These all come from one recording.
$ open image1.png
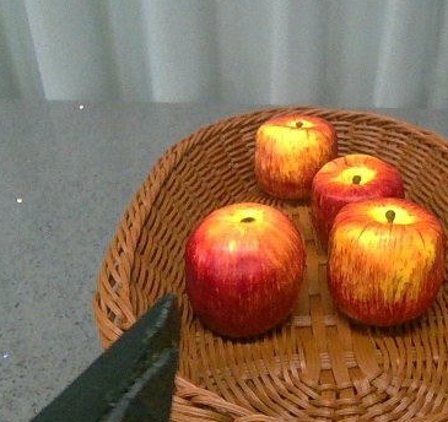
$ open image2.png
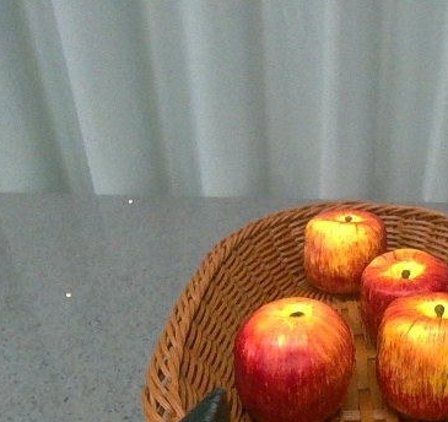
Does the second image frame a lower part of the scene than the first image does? no
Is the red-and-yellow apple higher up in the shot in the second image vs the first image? no
